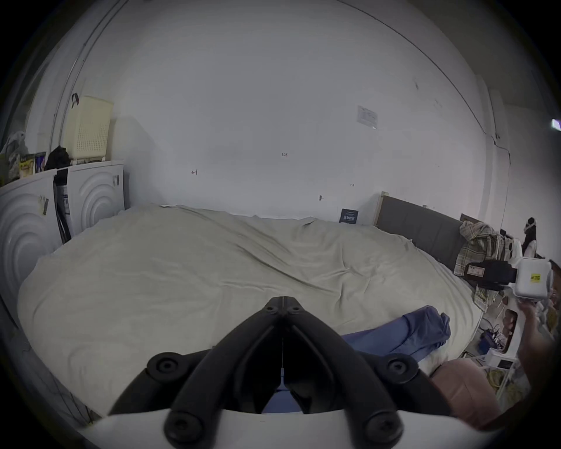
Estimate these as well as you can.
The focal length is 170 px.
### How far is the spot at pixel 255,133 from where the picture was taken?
Looks like 106 cm.

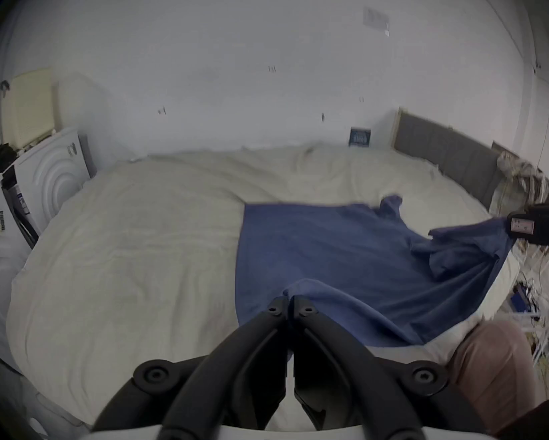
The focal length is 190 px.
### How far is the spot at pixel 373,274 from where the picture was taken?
Looks like 33 cm.

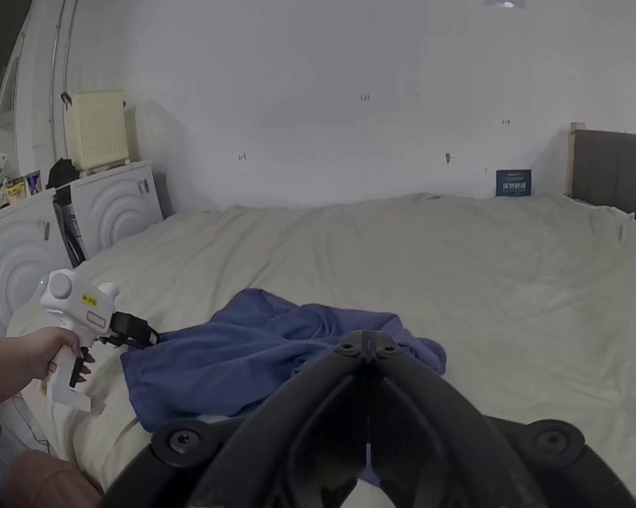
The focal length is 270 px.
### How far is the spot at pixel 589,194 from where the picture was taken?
Looks like 61 cm.

